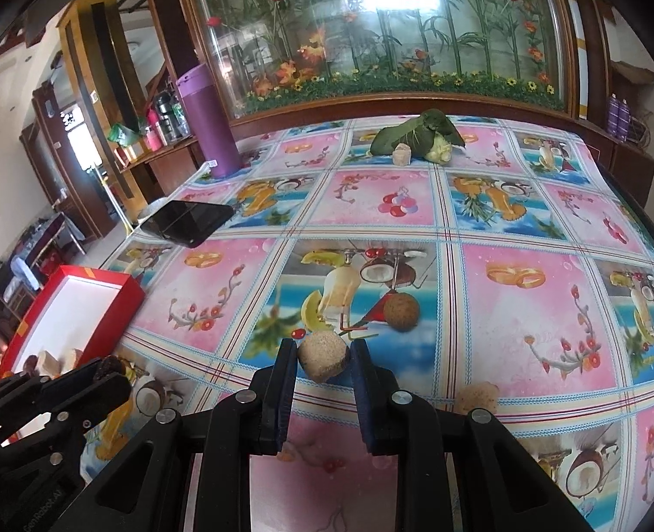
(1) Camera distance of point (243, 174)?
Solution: 429 mm
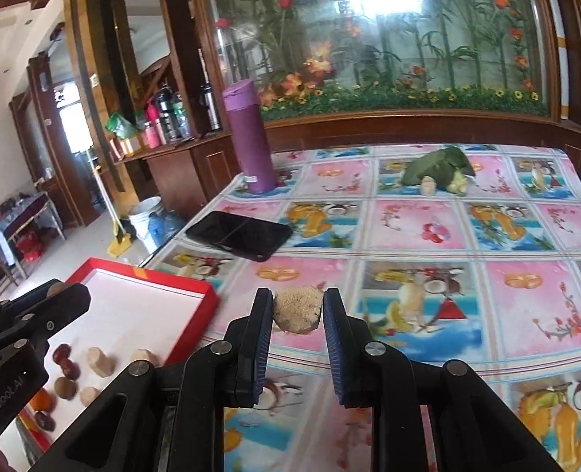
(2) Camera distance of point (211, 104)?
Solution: 1451 mm
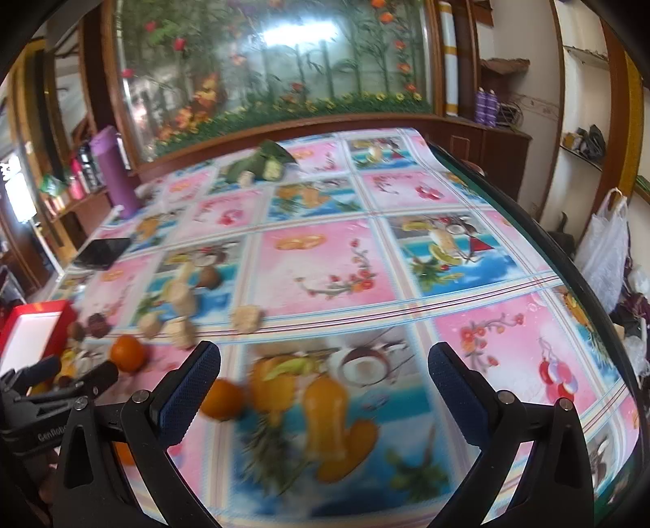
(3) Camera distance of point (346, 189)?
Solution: 362 mm
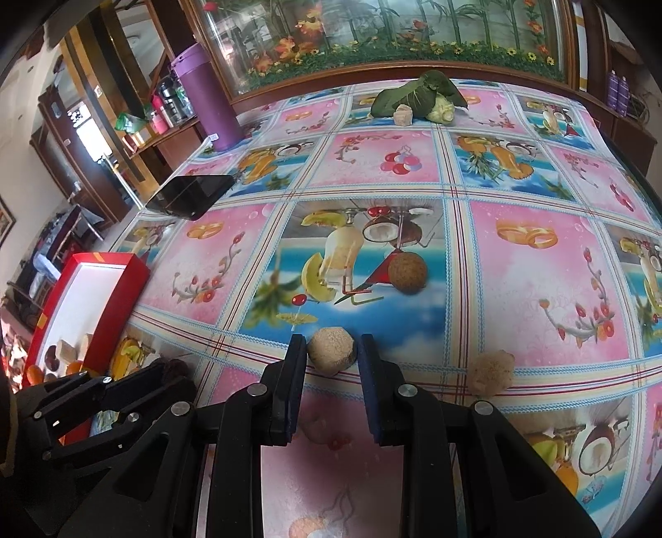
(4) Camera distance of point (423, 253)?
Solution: 154 mm
